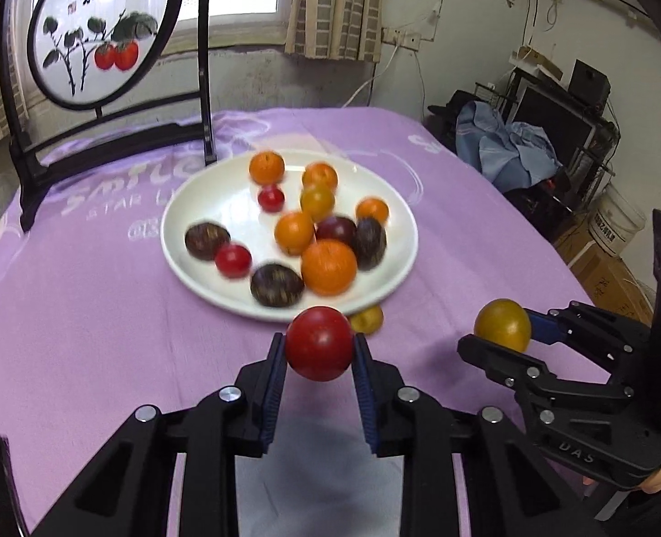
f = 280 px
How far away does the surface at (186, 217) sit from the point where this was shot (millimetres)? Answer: 260 mm
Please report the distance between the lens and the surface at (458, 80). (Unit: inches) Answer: 41.2 in
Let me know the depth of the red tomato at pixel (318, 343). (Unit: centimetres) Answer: 10.6 cm
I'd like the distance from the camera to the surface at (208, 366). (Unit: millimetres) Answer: 184 mm
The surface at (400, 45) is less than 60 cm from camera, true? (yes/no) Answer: no
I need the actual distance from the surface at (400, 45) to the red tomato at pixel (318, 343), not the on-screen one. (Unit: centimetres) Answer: 126.9 cm
